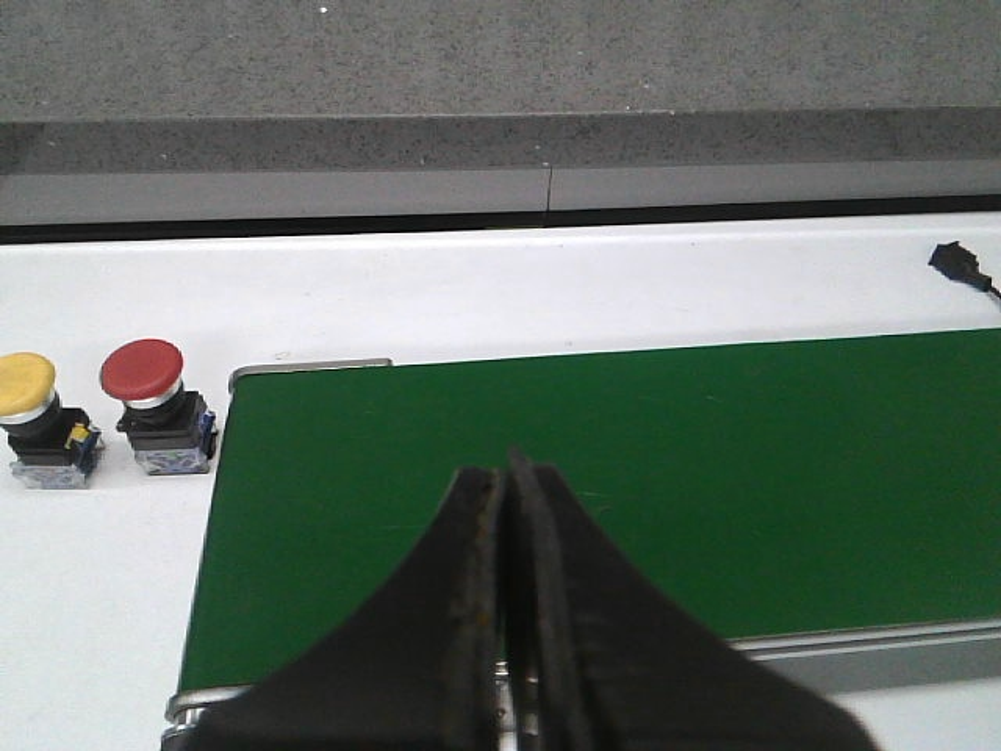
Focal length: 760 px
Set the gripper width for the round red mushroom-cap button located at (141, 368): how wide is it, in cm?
3.6
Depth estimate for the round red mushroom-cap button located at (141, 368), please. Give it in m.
0.372
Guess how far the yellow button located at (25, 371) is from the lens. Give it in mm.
368
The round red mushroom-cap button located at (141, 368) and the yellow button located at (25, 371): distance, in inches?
2.1
